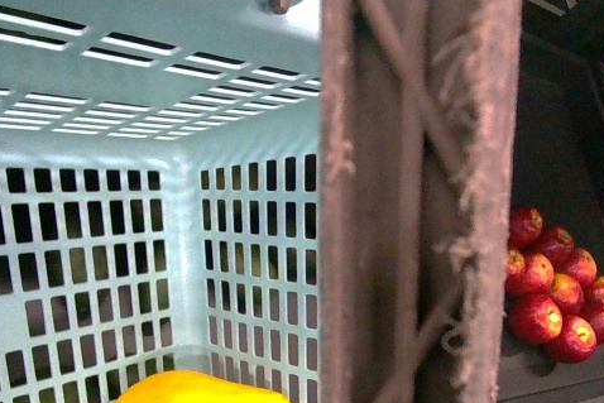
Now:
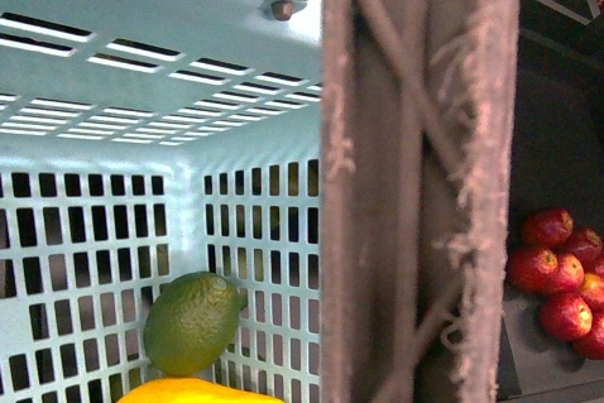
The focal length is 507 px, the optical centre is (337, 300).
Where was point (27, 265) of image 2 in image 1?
[22, 262]
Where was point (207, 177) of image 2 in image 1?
[204, 172]
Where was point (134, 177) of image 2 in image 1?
[130, 172]
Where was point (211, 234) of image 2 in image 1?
[208, 229]
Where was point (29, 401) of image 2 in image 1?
[26, 397]
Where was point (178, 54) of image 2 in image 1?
[174, 48]
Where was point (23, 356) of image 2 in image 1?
[19, 353]
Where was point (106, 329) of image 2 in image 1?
[104, 325]
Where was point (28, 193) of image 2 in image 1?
[23, 189]
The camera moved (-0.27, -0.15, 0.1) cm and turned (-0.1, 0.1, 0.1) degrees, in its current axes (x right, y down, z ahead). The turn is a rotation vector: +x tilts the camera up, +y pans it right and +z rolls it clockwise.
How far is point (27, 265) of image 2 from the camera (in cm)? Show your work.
In image 1: (22, 262)
Lens distortion: small
Without the rotation = (22, 262) rotated by (0.1, -0.1, -0.1) degrees = (21, 262)
Disparity in x = 21 - 27 = -6 px, too small to triangulate
Depth by eye ≈ 29.4 cm
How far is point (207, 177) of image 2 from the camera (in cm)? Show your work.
In image 1: (204, 172)
Lens distortion: small
Without the rotation = (204, 172) rotated by (0.1, -0.1, -0.1) degrees = (203, 171)
Disparity in y = 171 - 177 = -6 px, too small to triangulate
Depth by eye ≈ 33.4 cm
